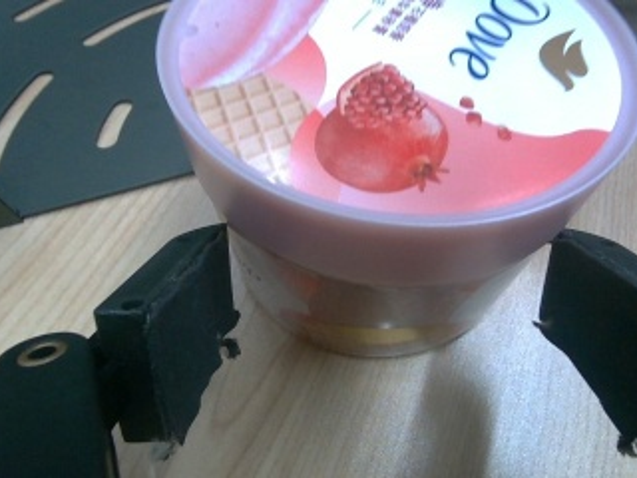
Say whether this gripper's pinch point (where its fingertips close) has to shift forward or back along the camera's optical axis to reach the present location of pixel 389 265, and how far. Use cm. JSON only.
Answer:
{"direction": "back", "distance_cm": 4.6}

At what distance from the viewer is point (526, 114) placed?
72mm

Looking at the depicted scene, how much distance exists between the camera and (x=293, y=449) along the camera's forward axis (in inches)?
4.38

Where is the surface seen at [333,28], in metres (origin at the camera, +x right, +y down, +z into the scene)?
(0.003, -0.040, 0.083)

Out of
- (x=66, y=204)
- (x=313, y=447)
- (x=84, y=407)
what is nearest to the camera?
(x=84, y=407)

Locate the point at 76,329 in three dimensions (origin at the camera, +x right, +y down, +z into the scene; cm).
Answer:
(-7.0, 2.6, 13.0)

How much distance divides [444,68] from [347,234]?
0.126 feet

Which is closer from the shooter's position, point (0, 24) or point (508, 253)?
point (508, 253)

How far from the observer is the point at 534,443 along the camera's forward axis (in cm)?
10.9

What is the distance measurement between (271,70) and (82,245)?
0.10 meters

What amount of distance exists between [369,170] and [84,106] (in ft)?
0.51

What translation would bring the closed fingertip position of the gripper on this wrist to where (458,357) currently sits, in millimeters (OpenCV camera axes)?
(23, 26, 9)

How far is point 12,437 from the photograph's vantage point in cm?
5.2

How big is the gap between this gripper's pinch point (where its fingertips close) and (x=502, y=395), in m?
0.05

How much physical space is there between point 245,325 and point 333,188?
74 mm

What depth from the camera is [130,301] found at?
0.07 m

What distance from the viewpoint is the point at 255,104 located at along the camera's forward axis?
75mm

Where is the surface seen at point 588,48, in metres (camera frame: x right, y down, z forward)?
(0.051, -0.036, 0.077)

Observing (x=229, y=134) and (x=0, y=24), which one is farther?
(x=0, y=24)

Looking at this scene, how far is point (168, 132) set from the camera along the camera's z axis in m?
0.17

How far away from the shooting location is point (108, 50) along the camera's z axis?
0.644 ft

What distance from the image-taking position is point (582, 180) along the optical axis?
6.4 centimetres

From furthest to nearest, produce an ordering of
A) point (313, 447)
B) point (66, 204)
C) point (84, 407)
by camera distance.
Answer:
point (66, 204) > point (313, 447) > point (84, 407)

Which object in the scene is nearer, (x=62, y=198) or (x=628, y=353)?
(x=628, y=353)

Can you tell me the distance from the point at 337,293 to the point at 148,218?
0.10 meters

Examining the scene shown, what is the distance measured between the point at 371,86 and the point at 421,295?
4.0cm

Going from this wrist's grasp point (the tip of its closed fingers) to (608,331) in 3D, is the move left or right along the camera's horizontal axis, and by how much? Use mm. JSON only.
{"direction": "right", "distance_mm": 31}
